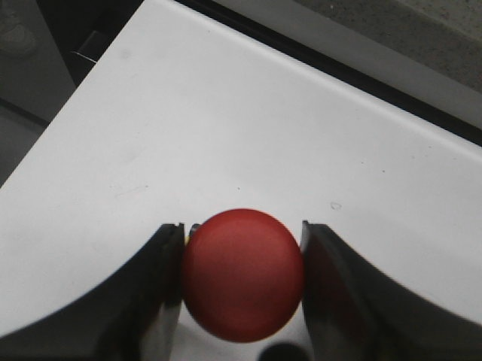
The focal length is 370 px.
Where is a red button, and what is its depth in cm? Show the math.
Location: (243, 285)
Opposite edges: (242, 209), (242, 341)
Apparent span = 341 - 209 = 132 px
Actual span: about 3.7 cm
Depth = focal length * actual span / apparent span = 370 * 3.7 / 132 = 10.4 cm
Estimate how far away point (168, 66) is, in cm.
32.6
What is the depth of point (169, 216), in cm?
28.0
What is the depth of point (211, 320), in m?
0.103
